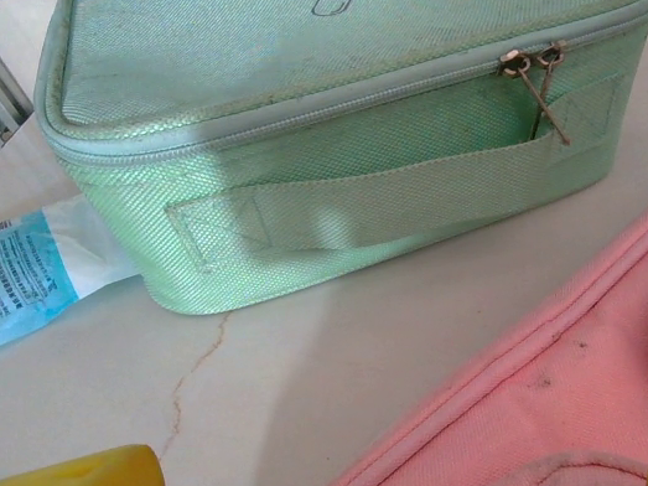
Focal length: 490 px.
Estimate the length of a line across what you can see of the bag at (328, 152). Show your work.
Physical size ≈ 23.1 cm
Edges: (56, 152), (613, 152)
Size in the image = 613 − 56 = 557 px
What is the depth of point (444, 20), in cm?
18.8
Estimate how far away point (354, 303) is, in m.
0.209
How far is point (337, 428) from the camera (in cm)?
17.1
